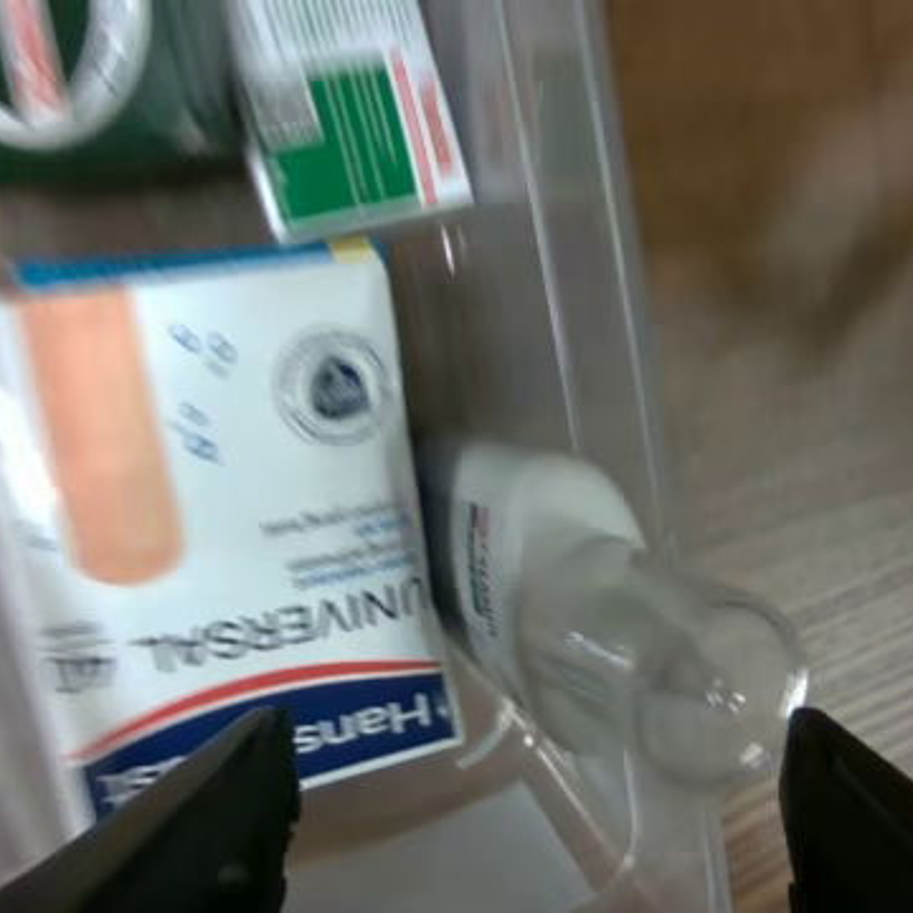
[request] How far is the container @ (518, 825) from the end effector fingertips?
[reply] approximately 196 mm
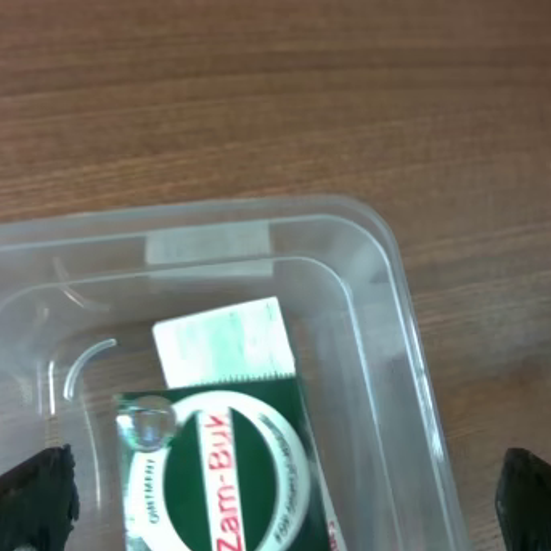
[request] How far is the container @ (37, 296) from the end effector fingertips?
[reply] approximately 113 mm
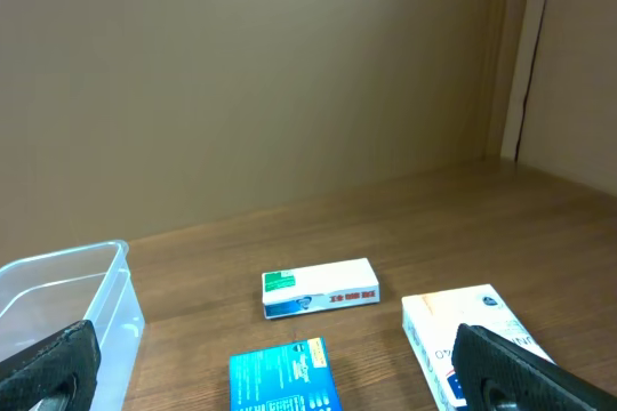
[request] How far is the container @ (62, 287) from the end effector fingertips?
[reply] approximately 382 mm
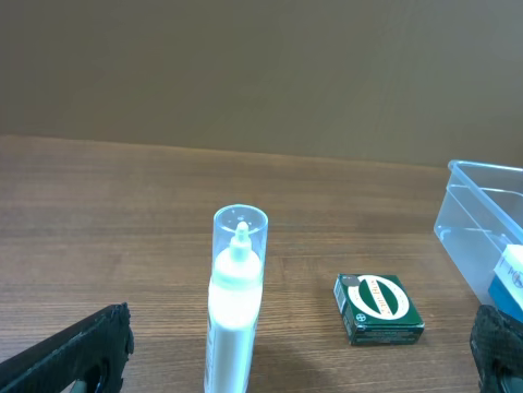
[request] How far is the bottle from the end effector fingertips?
[reply] approximately 95 mm
